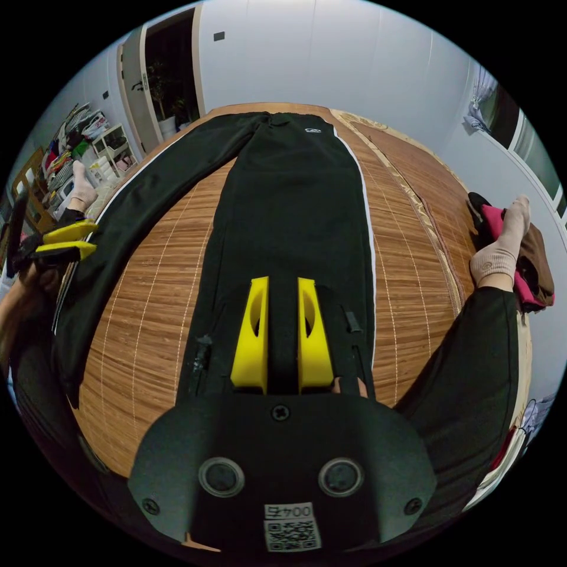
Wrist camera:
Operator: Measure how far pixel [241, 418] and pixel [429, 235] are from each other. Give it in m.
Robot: 0.403 meters
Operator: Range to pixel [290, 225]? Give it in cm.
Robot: 22.3 centimeters
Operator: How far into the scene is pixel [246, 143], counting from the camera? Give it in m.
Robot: 0.321 meters
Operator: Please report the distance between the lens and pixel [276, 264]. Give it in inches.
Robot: 7.9 inches
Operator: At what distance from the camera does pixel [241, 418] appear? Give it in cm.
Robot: 4.3 centimeters
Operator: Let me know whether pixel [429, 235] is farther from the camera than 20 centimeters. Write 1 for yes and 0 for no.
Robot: 1
